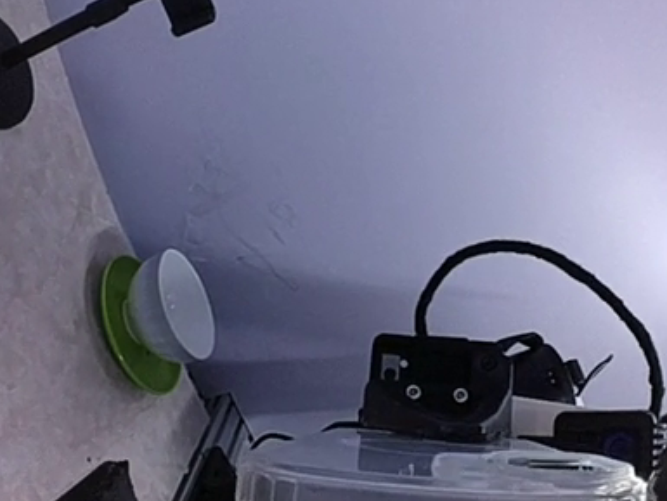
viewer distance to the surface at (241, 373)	80.1 centimeters
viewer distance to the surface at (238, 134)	72.4 centimeters
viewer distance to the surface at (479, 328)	76.6 centimeters
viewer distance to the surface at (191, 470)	63.4 centimeters
